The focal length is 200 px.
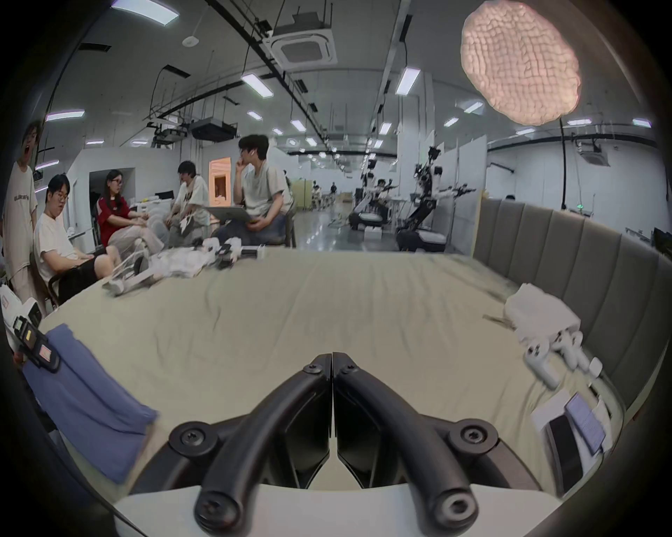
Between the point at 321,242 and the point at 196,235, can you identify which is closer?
the point at 196,235

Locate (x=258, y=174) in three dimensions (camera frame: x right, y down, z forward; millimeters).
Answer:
(-626, -765, 1416)

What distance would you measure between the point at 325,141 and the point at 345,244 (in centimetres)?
565.2

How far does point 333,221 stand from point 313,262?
14.118 ft

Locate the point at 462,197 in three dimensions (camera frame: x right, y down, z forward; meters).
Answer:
(2.010, -1.151, 2.628)

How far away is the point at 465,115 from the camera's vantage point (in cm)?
462.0

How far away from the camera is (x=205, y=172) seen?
5.862m

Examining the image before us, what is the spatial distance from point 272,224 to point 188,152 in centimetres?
735.5

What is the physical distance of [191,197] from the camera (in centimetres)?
177.5

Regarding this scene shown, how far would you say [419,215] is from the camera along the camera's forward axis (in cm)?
249.0

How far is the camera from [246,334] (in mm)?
397

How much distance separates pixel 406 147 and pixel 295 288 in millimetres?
6037

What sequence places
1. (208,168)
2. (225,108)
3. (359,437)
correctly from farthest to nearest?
(208,168)
(225,108)
(359,437)

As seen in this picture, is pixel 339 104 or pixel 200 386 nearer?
pixel 200 386

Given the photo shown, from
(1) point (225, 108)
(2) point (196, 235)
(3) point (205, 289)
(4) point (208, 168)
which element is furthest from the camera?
(4) point (208, 168)

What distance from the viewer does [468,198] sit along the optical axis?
7.984 ft

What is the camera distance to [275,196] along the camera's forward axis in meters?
1.400

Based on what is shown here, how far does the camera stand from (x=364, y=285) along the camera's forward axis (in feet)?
2.115

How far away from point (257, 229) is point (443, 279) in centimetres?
113.8

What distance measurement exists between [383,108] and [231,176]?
5.863m

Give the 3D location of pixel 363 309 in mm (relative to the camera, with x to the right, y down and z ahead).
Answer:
(71, 106, 513)

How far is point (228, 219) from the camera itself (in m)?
1.216

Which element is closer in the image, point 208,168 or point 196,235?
point 196,235
